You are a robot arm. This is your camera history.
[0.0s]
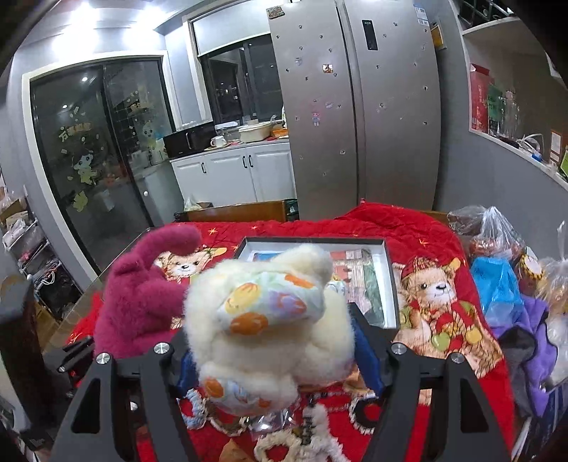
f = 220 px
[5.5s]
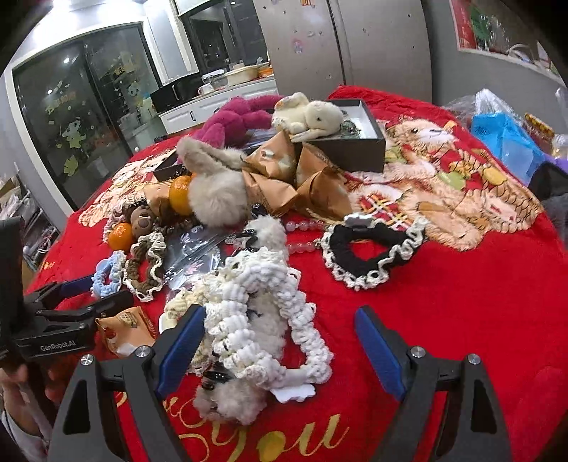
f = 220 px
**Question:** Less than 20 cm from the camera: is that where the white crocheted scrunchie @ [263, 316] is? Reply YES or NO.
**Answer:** YES.

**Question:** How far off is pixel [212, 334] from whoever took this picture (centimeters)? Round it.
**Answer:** 9 cm.

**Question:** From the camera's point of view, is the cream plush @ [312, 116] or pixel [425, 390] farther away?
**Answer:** That would be the cream plush @ [312, 116].

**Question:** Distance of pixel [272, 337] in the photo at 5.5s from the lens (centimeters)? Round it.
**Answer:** Its depth is about 11 cm.

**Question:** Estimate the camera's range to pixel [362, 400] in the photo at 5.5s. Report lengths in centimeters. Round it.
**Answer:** It's 8 cm away.

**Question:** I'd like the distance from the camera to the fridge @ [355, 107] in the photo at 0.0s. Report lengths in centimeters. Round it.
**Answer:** The depth is 94 cm.

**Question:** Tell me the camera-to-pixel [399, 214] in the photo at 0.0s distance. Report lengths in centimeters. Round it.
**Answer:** Somewhere near 50 cm.

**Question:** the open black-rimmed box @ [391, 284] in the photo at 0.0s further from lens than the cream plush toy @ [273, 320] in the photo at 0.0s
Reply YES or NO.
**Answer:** YES.

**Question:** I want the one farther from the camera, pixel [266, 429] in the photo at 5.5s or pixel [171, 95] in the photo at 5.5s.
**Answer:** Pixel [171, 95] in the photo at 5.5s, by depth.

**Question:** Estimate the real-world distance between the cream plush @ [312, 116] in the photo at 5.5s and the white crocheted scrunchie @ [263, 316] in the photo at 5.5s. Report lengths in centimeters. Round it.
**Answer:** roughly 27 cm

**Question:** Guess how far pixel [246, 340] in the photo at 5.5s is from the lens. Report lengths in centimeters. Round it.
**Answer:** 9 cm, roughly.

